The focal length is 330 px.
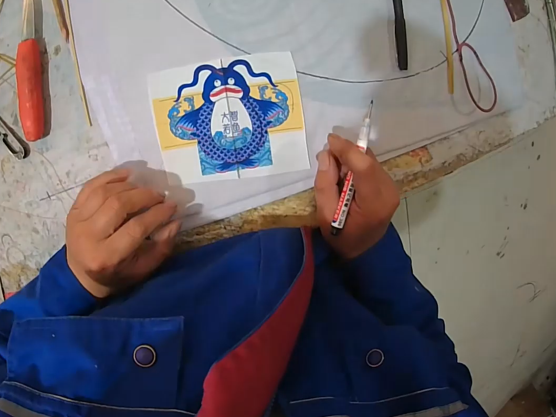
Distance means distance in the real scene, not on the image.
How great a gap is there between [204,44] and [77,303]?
0.951 ft

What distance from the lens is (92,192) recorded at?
0.25m

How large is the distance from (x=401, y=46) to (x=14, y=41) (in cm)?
42.7

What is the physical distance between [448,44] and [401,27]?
80mm

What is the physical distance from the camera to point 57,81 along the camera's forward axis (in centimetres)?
26.0

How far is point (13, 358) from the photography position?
0.16 meters

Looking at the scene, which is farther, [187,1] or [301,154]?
[301,154]

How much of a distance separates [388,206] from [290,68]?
164 mm

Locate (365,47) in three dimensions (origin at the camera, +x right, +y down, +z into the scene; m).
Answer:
(0.101, -0.166, 0.310)

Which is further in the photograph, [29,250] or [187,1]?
[29,250]

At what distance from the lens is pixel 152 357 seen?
0.610ft

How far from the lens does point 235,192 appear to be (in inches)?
13.06

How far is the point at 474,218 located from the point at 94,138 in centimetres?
160.5

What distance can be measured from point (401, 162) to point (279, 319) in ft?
0.86

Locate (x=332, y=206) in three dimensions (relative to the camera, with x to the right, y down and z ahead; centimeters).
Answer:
(5.2, -0.2, 30.7)

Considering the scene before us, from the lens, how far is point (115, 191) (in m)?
0.25

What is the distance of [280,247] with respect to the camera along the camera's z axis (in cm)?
29.2

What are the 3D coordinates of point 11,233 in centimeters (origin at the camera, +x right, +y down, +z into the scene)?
(-32.3, 3.9, 30.2)

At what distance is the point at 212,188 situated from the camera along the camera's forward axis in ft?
1.07

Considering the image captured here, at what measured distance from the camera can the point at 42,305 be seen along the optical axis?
0.26 metres
